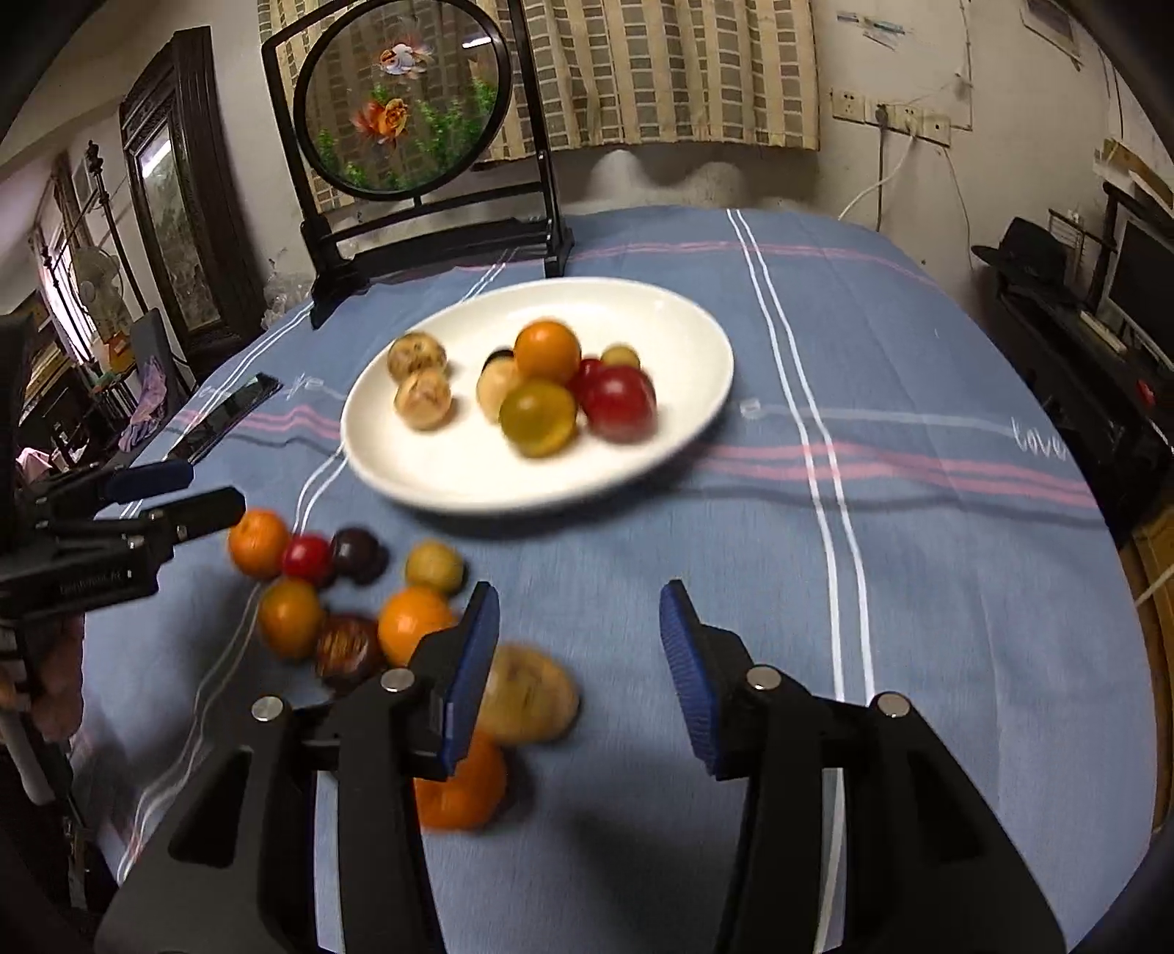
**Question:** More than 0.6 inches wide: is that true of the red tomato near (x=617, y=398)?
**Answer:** Yes

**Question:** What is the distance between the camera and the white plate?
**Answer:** 10.1 inches

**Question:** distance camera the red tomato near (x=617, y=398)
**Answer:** 9.0 inches

